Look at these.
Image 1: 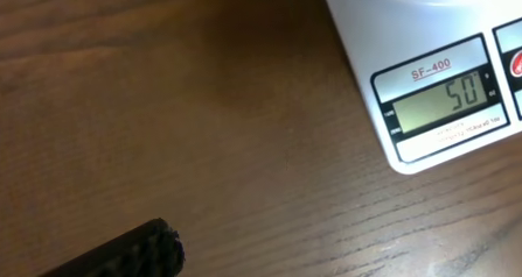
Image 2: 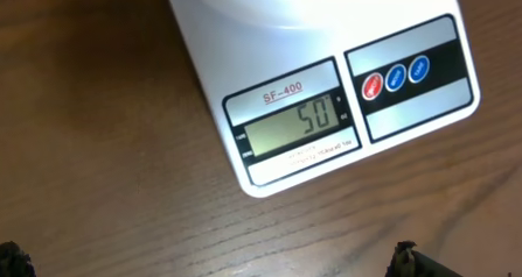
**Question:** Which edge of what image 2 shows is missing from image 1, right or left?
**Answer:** Right

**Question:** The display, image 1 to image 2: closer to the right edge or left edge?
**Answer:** Left edge

